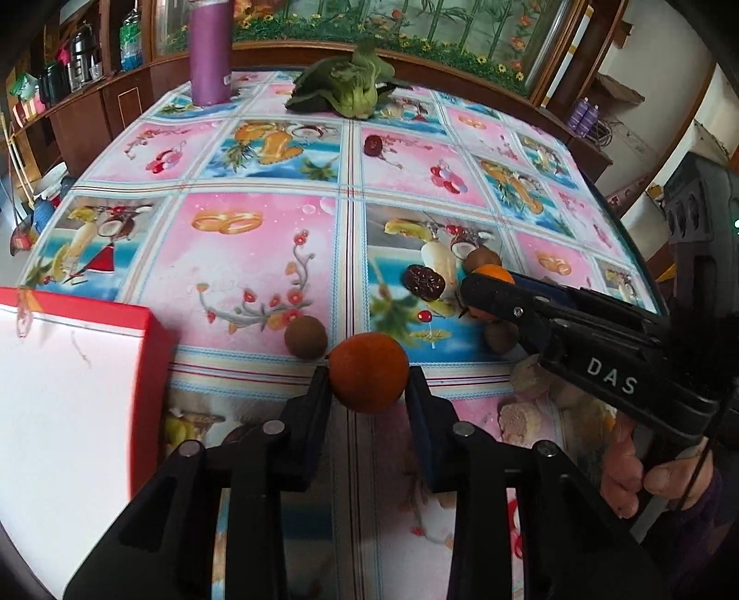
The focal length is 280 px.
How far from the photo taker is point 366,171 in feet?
0.77

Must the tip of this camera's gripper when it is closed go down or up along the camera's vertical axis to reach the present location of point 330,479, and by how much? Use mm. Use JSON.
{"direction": "down", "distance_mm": 46}

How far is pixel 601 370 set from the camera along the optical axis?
0.07 m

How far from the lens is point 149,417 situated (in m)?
0.09

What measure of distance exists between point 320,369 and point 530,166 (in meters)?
0.44

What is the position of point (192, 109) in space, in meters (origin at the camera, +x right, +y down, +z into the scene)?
(-0.239, -0.269, 0.267)

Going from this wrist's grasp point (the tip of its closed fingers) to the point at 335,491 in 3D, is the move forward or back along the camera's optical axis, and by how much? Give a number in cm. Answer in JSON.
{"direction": "back", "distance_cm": 2.1}

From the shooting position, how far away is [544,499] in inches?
1.80

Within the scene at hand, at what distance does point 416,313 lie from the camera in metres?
0.17

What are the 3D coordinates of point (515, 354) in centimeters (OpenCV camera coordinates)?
(9.9, 3.3, 16.9)

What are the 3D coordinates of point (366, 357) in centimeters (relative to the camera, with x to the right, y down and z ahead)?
(0.0, 2.0, 10.5)

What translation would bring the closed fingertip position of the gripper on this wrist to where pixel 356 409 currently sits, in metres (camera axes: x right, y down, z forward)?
(-0.004, 0.007, -0.024)

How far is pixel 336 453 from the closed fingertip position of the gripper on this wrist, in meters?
0.04

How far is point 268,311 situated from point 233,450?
0.301 feet

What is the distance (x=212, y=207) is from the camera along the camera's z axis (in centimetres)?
18.1

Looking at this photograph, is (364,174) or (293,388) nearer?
(293,388)

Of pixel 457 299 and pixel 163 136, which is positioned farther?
pixel 163 136

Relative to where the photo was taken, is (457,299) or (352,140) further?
(352,140)

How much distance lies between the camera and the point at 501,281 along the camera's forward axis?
0.13 metres

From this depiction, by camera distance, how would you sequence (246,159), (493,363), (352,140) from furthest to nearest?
(352,140) → (246,159) → (493,363)

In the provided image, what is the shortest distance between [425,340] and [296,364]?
0.07 meters

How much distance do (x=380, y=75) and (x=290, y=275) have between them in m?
0.29

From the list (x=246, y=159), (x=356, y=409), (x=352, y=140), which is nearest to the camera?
(x=356, y=409)

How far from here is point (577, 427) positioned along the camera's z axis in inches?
5.81

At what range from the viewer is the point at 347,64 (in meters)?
0.23

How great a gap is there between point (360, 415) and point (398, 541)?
0.07 meters

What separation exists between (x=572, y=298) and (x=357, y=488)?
0.16 m
